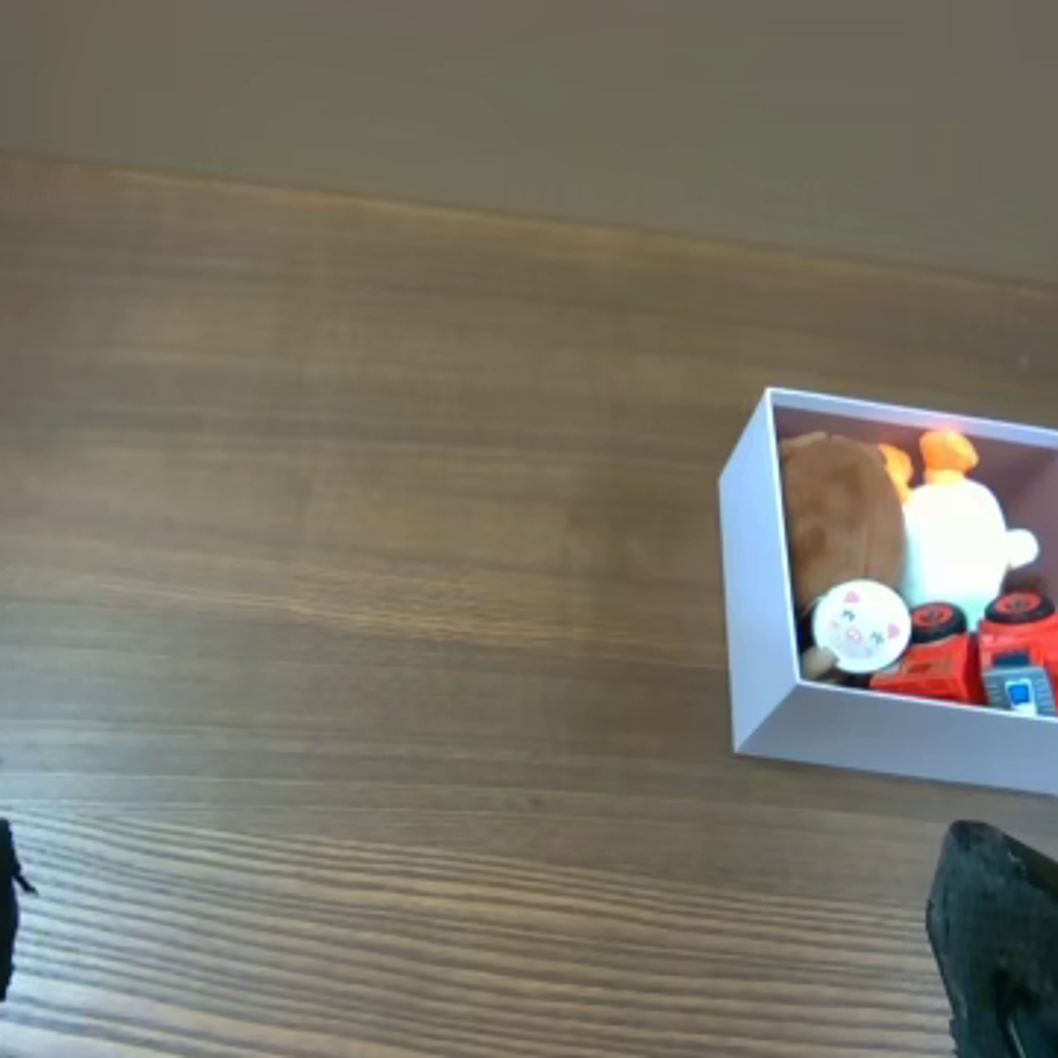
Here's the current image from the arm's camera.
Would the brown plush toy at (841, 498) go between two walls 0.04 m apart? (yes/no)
No
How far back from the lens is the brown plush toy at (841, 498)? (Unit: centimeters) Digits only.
51.4
